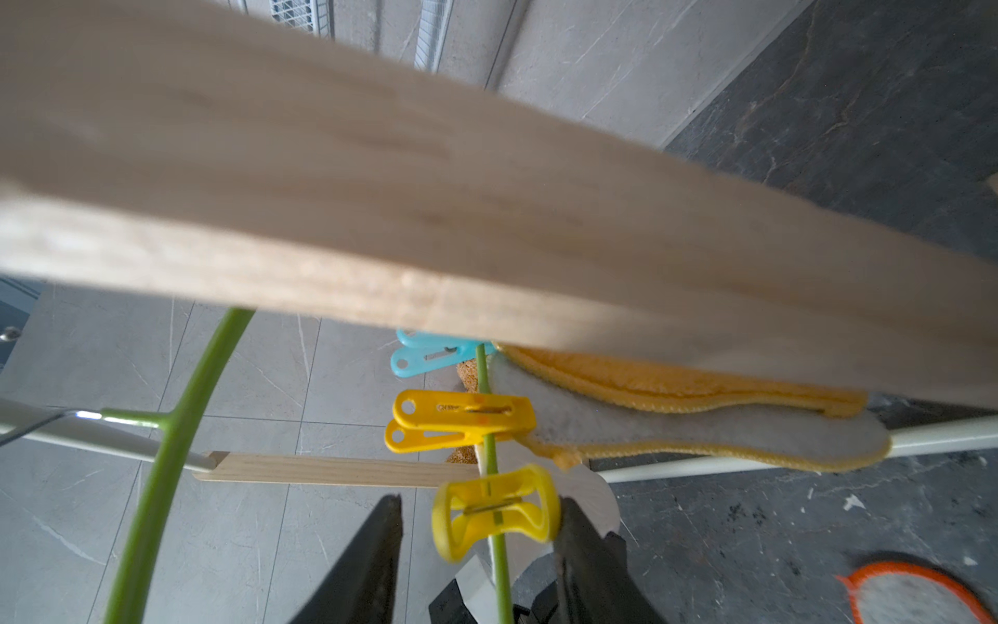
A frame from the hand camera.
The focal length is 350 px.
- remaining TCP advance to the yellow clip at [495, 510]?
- roughly 0.011 m
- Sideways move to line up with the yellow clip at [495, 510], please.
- right by 0.004 m
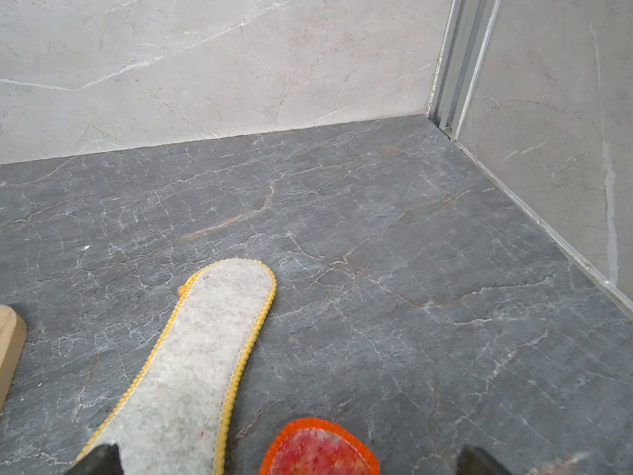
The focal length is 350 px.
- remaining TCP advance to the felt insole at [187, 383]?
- roughly 0.080 m
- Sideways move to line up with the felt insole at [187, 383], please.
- left by 0.060 m
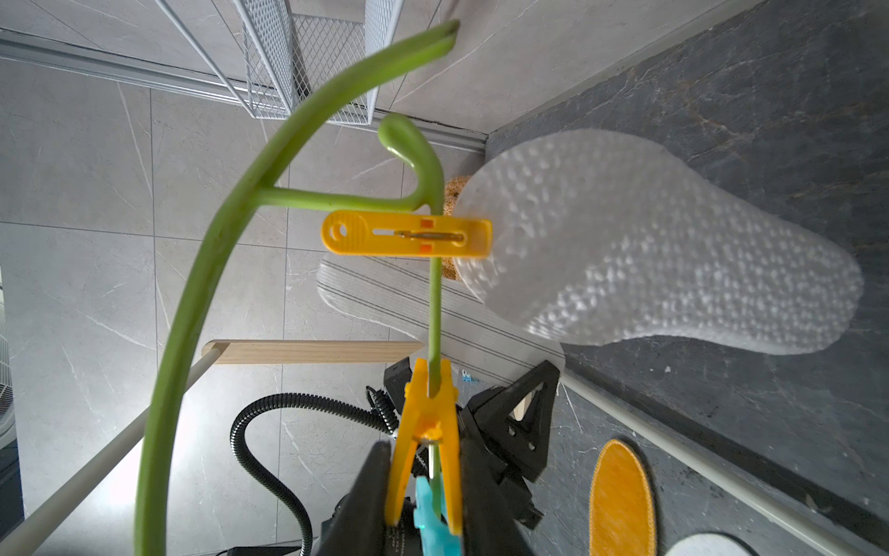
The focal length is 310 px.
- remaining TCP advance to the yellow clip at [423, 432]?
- roughly 0.006 m
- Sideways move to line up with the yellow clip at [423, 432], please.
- left by 0.002 m
